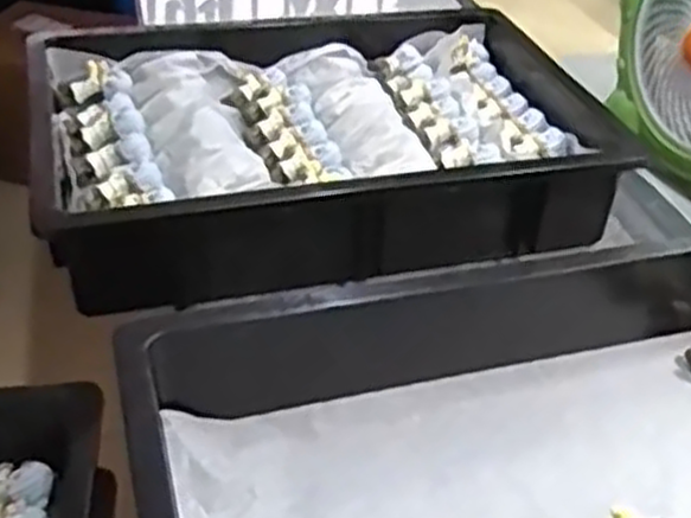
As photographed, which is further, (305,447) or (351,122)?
(351,122)

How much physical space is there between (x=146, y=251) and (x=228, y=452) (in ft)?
0.540

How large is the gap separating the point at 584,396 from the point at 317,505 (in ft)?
0.579

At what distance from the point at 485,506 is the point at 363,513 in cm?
6.5

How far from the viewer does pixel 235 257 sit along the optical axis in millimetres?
631

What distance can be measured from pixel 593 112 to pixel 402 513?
0.392 metres

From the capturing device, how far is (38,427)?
596 mm

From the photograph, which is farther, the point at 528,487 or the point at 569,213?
the point at 569,213

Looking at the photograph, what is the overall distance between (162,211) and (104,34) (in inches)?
13.51

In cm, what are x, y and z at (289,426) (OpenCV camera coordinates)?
(-3.1, 9.4, 52.4)

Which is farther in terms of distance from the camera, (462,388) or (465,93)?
(465,93)

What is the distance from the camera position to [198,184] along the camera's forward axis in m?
0.655

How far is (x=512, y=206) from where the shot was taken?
62.7cm

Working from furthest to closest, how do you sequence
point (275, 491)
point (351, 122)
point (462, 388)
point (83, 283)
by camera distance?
point (351, 122), point (83, 283), point (462, 388), point (275, 491)

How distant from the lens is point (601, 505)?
0.487 metres

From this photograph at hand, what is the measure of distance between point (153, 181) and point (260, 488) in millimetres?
276

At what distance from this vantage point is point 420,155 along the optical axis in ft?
2.252

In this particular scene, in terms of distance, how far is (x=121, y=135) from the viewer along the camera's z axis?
2.357 ft

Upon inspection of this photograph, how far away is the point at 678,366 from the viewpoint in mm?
575

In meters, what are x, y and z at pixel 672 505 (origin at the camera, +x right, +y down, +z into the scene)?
(0.177, 0.133, 0.490)

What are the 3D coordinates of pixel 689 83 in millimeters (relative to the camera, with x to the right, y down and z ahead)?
(275, -140, 719)

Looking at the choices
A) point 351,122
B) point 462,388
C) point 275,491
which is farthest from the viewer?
point 351,122

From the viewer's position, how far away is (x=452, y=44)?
2.697 feet
